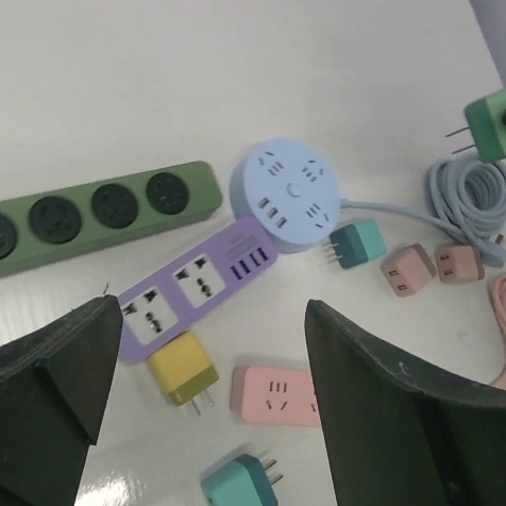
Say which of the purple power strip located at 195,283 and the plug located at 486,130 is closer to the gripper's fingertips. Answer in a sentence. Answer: Closest is the purple power strip.
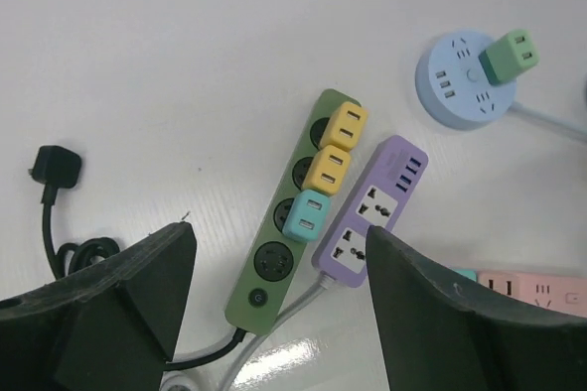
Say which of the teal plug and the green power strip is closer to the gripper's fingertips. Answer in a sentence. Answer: Closest is the teal plug.
